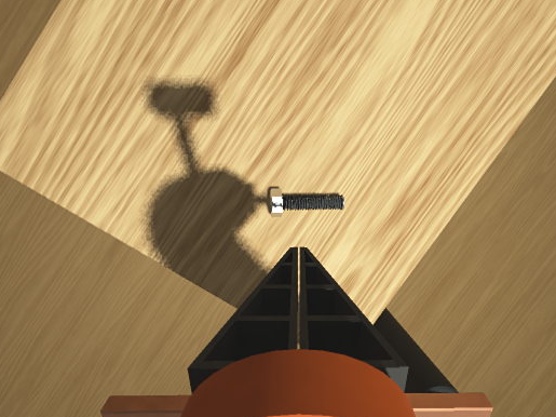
the bolt at (302, 202) distance from lens	383 mm
the point at (133, 387) vs the point at (201, 278) nearer camera	The point at (201, 278)
closer to camera (the point at (64, 145) vs the point at (496, 238))	The point at (64, 145)
